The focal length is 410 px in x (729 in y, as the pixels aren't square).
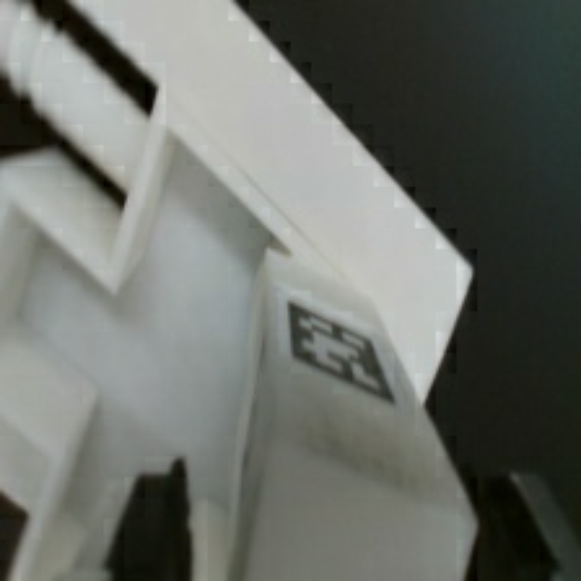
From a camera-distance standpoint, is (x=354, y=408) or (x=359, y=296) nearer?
(x=354, y=408)

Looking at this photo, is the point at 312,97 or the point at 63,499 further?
the point at 63,499

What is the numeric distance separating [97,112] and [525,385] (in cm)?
16.1

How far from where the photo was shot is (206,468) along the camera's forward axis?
0.15 m

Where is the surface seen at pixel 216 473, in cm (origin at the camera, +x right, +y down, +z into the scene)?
(-3.0, 4.0, 15.6)

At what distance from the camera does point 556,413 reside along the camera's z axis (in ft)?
0.54

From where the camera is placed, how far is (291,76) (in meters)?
0.11

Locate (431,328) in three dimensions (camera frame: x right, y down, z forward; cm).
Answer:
(4.2, 0.7, 12.6)

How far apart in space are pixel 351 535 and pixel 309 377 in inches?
0.67

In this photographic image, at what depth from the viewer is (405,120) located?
143 millimetres

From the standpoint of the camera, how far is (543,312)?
6.19 inches

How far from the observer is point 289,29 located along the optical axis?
136 millimetres

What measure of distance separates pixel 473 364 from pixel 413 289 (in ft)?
0.17

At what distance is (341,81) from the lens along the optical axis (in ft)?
0.46

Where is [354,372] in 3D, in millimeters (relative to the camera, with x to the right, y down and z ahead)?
(10, 9, 72)

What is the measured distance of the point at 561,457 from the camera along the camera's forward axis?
0.548ft

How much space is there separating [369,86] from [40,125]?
4.31 inches

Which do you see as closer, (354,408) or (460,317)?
(354,408)

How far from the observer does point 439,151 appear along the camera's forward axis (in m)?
0.14

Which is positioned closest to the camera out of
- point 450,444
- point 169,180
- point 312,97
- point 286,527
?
point 286,527

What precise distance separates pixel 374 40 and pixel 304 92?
40 mm

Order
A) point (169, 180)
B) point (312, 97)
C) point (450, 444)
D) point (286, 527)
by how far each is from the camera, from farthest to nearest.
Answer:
point (450, 444)
point (169, 180)
point (312, 97)
point (286, 527)

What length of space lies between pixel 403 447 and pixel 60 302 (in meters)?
0.12
